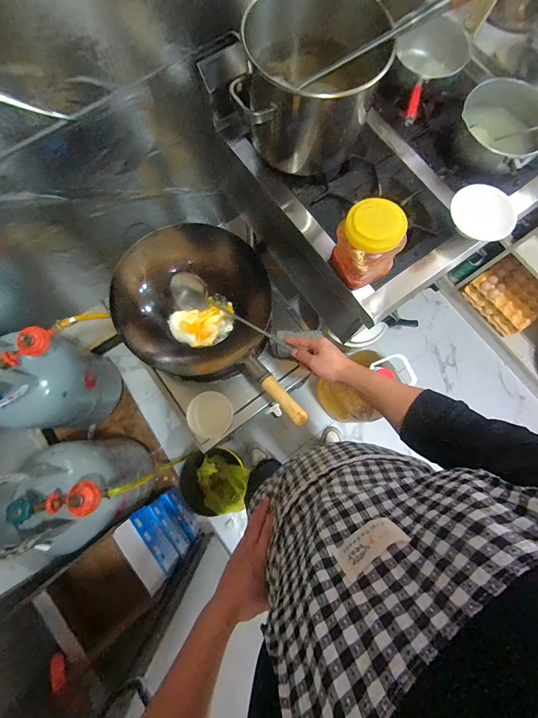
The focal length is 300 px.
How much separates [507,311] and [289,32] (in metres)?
1.363

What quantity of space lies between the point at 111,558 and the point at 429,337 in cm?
168.0

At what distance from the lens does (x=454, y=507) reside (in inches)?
9.94

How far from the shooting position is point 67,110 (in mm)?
623

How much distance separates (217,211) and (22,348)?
0.786 m

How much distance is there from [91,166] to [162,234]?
262mm

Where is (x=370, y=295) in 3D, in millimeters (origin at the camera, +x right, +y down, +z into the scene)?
(253, -158, 759)

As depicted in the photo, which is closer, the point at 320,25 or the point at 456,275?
the point at 320,25

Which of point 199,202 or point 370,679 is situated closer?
point 370,679

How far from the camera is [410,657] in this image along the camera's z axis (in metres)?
0.181

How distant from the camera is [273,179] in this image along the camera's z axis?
2.542ft

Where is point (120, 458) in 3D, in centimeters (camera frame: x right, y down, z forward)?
(-54.1, 36.0, 110.8)

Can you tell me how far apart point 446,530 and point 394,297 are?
62.9 cm

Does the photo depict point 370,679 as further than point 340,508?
No

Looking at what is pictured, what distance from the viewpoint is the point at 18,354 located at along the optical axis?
2.993 feet

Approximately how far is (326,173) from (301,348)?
19.65 inches

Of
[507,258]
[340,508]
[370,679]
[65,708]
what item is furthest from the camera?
[507,258]

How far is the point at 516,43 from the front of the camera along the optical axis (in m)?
0.803

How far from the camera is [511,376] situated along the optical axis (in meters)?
1.537

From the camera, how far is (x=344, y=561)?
0.883 feet

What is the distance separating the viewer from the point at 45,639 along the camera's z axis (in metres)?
0.834

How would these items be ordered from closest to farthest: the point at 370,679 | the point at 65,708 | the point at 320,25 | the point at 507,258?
the point at 370,679
the point at 320,25
the point at 65,708
the point at 507,258

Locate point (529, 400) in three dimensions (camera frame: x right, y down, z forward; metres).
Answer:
(1.277, 0.203, 1.492)
